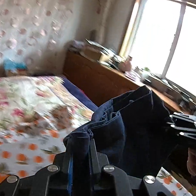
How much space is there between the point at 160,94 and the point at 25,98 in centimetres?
125.8

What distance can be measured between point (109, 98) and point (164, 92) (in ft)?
2.066

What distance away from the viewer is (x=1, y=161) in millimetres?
179

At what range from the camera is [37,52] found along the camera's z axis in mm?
1592

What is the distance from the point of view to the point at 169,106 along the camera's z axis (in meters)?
1.071

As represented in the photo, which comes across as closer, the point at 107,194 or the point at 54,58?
the point at 107,194

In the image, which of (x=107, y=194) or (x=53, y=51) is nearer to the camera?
(x=107, y=194)

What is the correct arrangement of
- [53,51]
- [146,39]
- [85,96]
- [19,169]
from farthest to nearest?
1. [53,51]
2. [146,39]
3. [85,96]
4. [19,169]

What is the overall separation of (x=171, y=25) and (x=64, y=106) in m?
1.574

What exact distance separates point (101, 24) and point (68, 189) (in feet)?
6.542

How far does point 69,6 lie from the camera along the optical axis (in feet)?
4.981

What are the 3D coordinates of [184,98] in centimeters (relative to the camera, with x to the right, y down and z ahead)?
(87.6, -2.4, 114.2)

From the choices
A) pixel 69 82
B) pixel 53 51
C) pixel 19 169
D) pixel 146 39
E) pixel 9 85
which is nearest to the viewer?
pixel 19 169

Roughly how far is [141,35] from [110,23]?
1.601ft

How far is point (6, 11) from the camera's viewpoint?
1.023 m

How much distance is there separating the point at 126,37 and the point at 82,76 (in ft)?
2.685

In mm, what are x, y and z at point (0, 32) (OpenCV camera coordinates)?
(-1100, -814, 1119)

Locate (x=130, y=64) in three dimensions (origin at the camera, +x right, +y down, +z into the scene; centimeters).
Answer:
(38.2, -39.0, 150.7)

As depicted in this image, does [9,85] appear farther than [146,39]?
No

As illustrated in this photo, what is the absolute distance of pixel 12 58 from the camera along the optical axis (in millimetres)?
1393

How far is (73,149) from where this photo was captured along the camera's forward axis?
0.312ft

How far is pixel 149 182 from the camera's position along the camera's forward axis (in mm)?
61

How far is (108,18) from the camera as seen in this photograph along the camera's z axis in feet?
5.585
